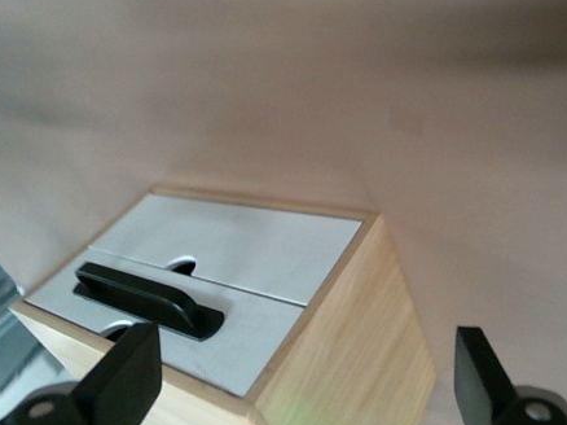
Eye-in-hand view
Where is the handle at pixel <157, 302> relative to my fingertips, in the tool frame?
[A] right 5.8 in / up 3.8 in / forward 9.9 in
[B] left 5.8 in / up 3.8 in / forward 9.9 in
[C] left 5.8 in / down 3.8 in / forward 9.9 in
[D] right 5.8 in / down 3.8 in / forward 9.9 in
C
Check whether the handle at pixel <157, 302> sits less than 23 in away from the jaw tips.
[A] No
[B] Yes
B
